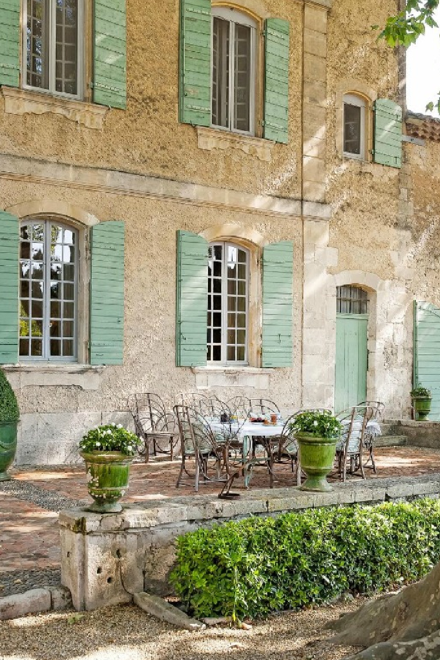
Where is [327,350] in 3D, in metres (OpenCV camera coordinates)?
(1.65, 0.31, 12.12)

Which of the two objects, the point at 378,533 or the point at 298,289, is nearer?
the point at 378,533

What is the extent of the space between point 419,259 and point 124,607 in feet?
33.5

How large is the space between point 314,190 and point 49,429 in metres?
5.46

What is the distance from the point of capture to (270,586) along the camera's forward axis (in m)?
4.74

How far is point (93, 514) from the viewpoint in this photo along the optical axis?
183 inches

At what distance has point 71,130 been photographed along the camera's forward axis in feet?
31.5

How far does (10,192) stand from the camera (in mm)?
9152

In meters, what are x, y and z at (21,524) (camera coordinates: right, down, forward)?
(-1.57, 1.55, 6.21)

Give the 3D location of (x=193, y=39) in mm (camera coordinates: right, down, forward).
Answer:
(-363, -3926, 10587)

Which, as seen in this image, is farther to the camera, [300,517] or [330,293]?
[330,293]

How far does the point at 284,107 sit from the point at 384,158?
2313 millimetres

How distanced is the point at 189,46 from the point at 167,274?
10.2ft

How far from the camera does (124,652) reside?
13.0ft

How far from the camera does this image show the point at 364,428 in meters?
8.55

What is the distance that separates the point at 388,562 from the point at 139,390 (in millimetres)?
5359

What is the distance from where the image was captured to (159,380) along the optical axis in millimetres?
10313

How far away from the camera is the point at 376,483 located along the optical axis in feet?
19.9

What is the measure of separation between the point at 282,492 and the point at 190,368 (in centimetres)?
514

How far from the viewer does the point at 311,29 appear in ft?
39.3

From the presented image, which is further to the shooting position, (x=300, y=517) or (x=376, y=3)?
(x=376, y=3)

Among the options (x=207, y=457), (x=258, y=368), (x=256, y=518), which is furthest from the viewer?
(x=258, y=368)

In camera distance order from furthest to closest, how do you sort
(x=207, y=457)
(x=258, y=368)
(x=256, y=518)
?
(x=258, y=368)
(x=207, y=457)
(x=256, y=518)
